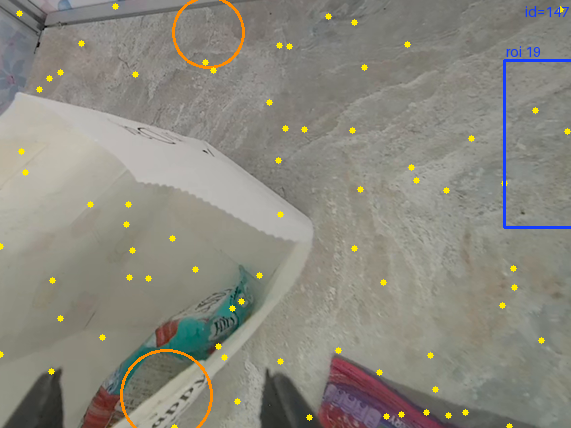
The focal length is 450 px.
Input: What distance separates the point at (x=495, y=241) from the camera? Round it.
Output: 36 centimeters.
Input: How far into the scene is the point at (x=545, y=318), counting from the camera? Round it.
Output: 34 centimeters.
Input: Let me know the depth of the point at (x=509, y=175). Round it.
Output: 36 centimeters.
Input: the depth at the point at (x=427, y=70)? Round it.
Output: 40 centimeters.
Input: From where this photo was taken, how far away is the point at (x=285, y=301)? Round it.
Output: 40 centimeters.
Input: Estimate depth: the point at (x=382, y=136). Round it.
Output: 40 centimeters.
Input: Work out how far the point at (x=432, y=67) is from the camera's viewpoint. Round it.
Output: 40 centimeters.
